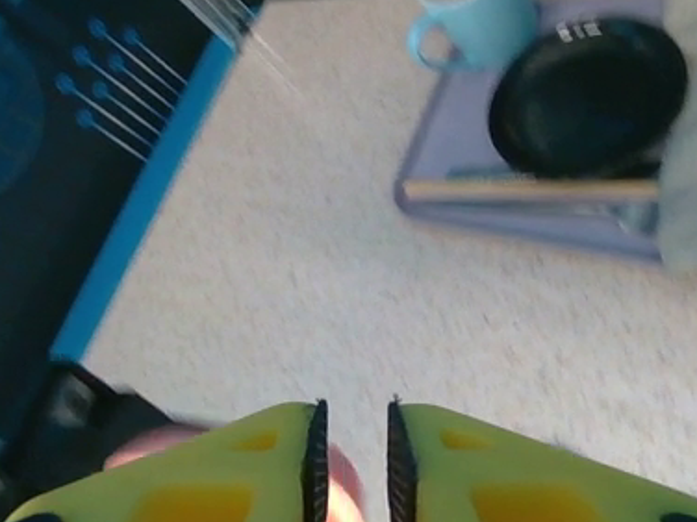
The camera is separated from the purple tray near column 451, row 137 by 0.62 m.
The real-world width of the black plate near column 592, row 95 is close to 0.14 m.
The z-distance from the camera to the black plate near column 592, row 95 is 0.55 m.
